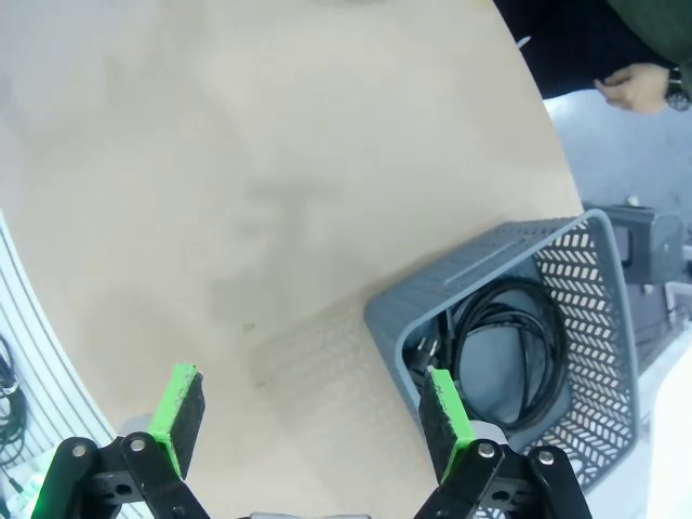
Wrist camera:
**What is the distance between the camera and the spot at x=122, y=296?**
About 0.329 m

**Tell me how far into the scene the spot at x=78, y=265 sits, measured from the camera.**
About 0.316 m

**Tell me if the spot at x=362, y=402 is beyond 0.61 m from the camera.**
No

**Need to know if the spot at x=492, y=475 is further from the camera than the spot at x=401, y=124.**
No

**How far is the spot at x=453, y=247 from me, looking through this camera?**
About 0.391 m

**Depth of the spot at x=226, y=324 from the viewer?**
About 0.353 m

